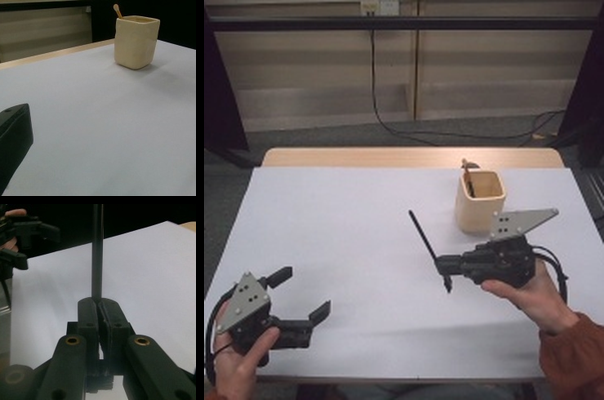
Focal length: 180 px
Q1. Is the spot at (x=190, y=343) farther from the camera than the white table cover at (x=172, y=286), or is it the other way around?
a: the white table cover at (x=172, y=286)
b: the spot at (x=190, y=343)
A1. a

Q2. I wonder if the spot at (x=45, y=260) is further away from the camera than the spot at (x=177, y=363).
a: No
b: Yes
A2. b

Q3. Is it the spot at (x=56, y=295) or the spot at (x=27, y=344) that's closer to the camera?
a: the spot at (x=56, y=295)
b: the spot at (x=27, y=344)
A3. b

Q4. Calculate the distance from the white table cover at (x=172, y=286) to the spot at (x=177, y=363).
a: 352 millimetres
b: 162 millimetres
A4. b

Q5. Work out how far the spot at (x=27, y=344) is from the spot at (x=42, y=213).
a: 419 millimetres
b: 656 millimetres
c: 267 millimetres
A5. b

